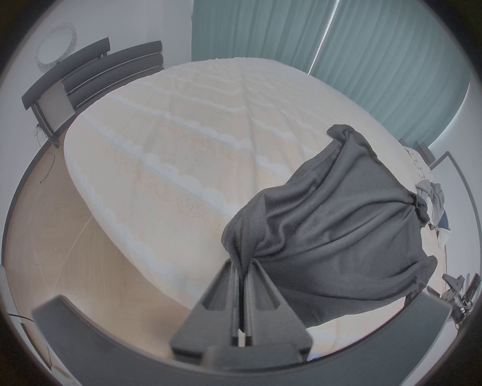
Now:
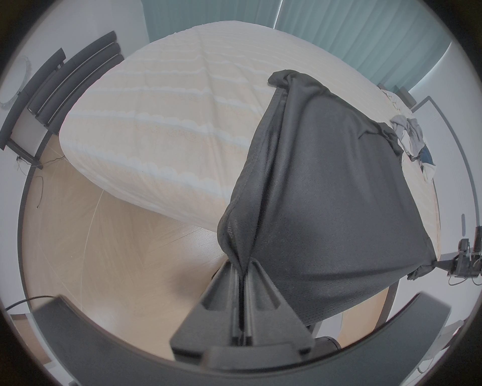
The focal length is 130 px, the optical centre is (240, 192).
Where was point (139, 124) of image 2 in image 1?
[143, 170]
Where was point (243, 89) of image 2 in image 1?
[290, 149]
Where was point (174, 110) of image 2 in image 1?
[196, 165]
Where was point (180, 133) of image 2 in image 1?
[198, 209]
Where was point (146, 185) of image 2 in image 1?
[138, 269]
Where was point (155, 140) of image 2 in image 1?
[159, 209]
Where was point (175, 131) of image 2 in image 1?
[192, 203]
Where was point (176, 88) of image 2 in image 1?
[206, 127]
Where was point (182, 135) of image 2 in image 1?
[200, 214]
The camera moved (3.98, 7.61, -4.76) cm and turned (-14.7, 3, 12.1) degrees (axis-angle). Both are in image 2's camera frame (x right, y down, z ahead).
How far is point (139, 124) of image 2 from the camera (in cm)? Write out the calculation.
Match in image 1: (143, 170)
Lens distortion: too large to triangulate
Estimated depth ≈ 15.3 cm
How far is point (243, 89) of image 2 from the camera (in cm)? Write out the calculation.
Match in image 1: (290, 149)
Lens distortion: too large to triangulate
Estimated depth ≈ 20.3 cm
